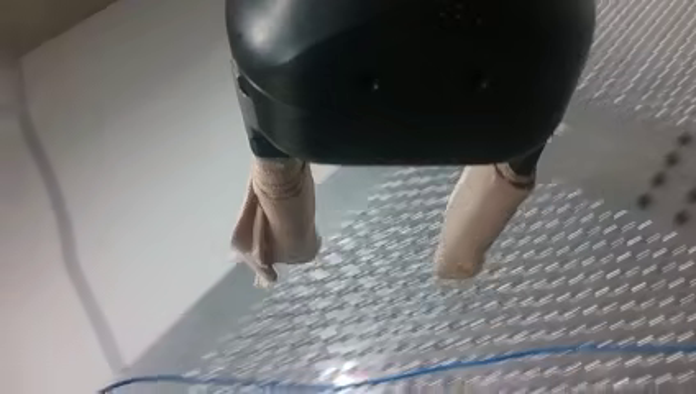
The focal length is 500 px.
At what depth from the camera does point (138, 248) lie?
0.492m

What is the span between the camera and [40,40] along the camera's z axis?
0.781 m

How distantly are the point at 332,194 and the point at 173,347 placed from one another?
198 millimetres

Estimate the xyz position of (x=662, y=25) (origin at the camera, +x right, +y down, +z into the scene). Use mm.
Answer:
(352, -213, 569)

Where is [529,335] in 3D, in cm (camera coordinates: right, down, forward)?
(13.2, 9.2, 37.5)

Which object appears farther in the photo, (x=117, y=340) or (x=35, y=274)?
(x=35, y=274)

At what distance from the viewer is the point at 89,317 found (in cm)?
45.1

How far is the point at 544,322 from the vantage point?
37.9 cm

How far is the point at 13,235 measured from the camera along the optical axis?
530mm

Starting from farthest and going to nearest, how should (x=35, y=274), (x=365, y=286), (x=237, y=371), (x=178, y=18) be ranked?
(x=178, y=18) > (x=35, y=274) > (x=365, y=286) > (x=237, y=371)

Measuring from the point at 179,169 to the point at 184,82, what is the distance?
0.518ft

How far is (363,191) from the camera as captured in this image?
487mm

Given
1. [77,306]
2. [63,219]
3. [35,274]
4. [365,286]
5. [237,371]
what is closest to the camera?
[237,371]

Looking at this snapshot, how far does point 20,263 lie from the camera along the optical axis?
1.657 feet

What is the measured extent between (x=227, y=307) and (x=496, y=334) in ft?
0.737

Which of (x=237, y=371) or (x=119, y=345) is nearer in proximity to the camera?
(x=237, y=371)

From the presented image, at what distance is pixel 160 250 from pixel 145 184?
0.098 m

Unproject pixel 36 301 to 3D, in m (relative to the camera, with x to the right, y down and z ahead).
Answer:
(-0.299, 0.084, 0.472)

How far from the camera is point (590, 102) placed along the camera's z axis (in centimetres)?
51.1

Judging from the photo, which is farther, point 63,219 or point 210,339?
point 63,219

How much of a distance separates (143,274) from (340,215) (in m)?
0.193

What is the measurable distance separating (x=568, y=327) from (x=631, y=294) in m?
0.056

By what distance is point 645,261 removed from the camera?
1.297 ft
